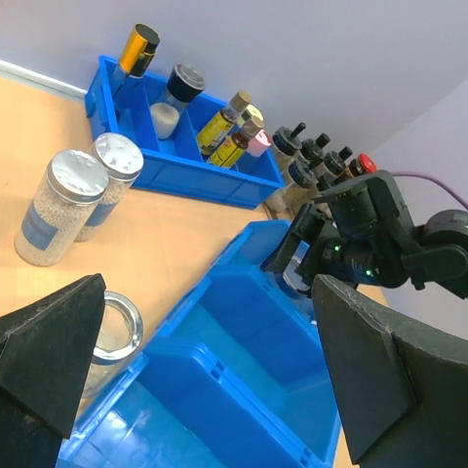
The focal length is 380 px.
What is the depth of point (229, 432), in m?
0.416
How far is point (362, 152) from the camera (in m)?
1.023
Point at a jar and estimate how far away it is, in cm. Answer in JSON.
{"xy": [71, 187], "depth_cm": 35.5}
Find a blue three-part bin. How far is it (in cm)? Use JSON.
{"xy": [227, 389], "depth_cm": 38.5}
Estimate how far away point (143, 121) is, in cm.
66.4
